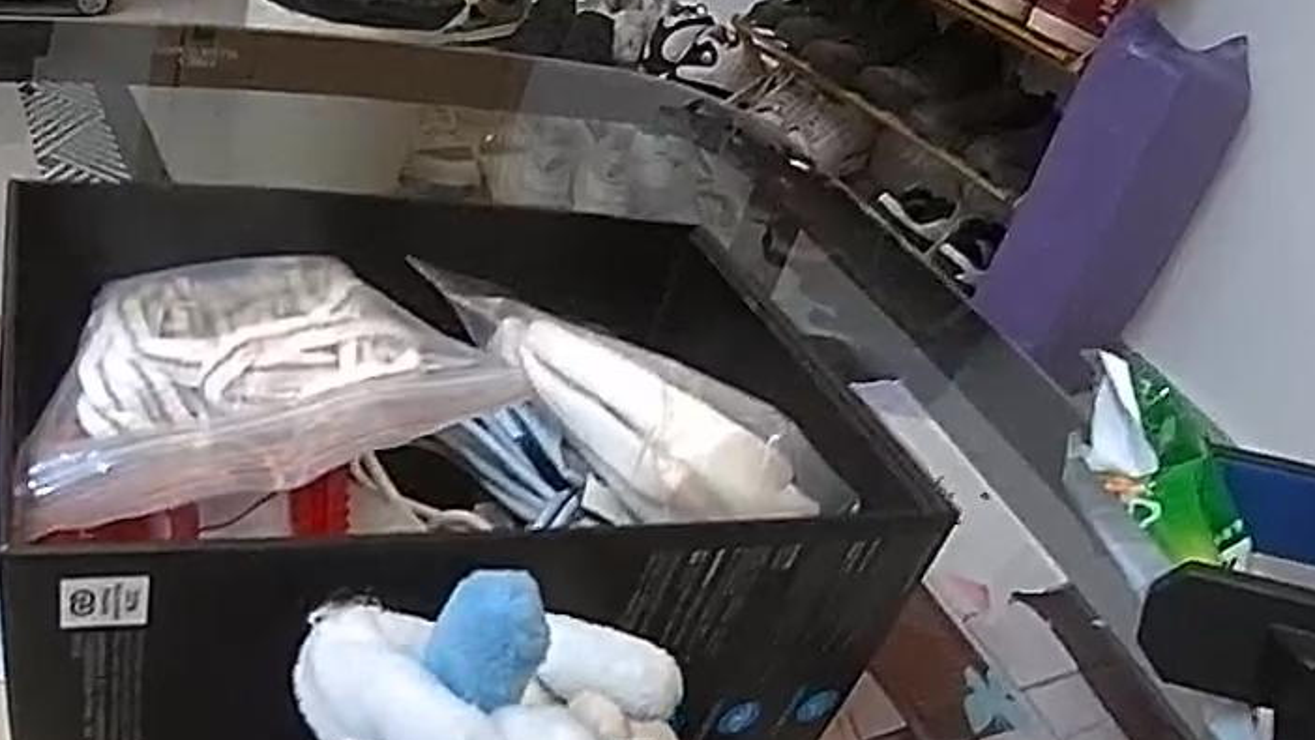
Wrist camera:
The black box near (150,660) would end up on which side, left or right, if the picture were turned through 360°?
left
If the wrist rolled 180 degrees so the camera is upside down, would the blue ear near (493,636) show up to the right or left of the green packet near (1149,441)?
right
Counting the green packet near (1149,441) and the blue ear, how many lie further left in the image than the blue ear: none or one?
none
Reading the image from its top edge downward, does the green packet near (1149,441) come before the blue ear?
yes
